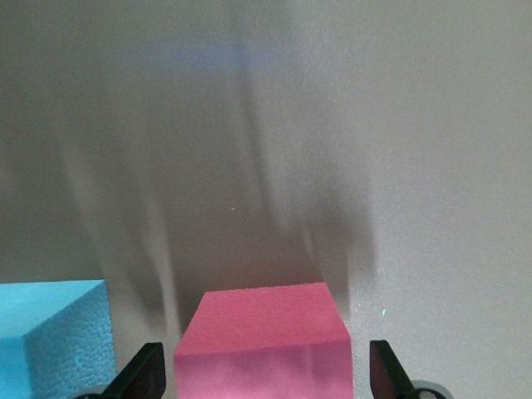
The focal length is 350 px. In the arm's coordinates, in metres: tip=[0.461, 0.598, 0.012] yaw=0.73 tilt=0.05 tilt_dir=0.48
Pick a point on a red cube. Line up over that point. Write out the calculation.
Red cube: at (263, 357)
Spot straight below the gripper: (267, 345)
Gap right in the picture ≈ 0.000 m
Gap up in the picture ≈ 0.021 m (measured in the arm's xy plane; from this camera angle, the point appears below the landing spot)
Picture right, in the arm's axes = (cos(yaw), sin(yaw)) = (cos(0.73), sin(0.73)) = (0.745, 0.667)
Picture up, in the arm's axes = (-sin(yaw), cos(yaw)) = (-0.667, 0.745)
Move = gap right · picture right + gap up · picture up = 0.000 · (0.745, 0.667) + 0.021 · (-0.667, 0.745) = (-0.014, 0.016) m
New position = tip + move = (0.461, 0.598) + (-0.014, 0.016) = (0.447, 0.614) m
Length of the move = √((-0.014)² + 0.016²) = 0.021 m
Lined up before moving (within 0.02 m)? 0.021 ≥ 0.02, so no
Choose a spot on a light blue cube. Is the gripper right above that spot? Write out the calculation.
Light blue cube: at (53, 347)
Spot straight below the gripper: (267, 345)
Gap right in the picture ≈ -0.078 m
Gap up in the picture ≈ 0.018 m
Picture right, in the arm's axes = (cos(yaw), sin(yaw)) = (cos(0.73), sin(0.73)) = (0.745, 0.667)
Picture up, in the arm's axes = (-sin(yaw), cos(yaw)) = (-0.667, 0.745)
Move = gap right · picture right + gap up · picture up = -0.078 · (0.745, 0.667) + 0.018 · (-0.667, 0.745) = (-0.070, -0.039) m
New position = tip + move = (0.461, 0.598) + (-0.070, -0.039) = (0.391, 0.559) m
Length of the move = √((-0.070)² + (-0.039)²) = 0.080 m
Lined up (within 0.02 m)? 0.080 ≥ 0.02, so no
